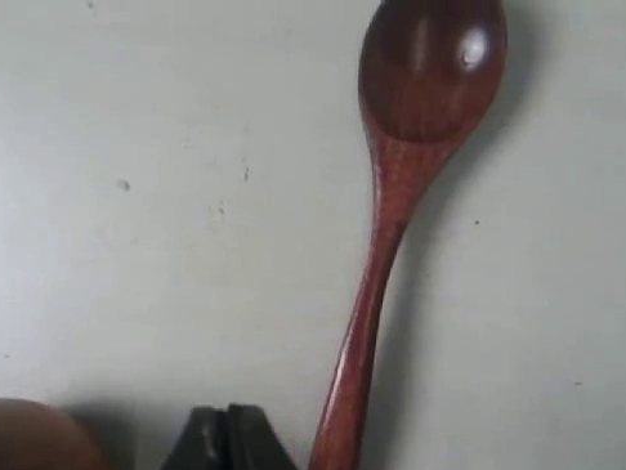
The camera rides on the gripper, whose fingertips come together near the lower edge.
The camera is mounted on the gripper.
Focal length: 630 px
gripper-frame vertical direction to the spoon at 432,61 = Up
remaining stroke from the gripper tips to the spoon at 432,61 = 8.9 centimeters
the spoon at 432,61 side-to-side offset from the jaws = Right: 5.8 centimeters
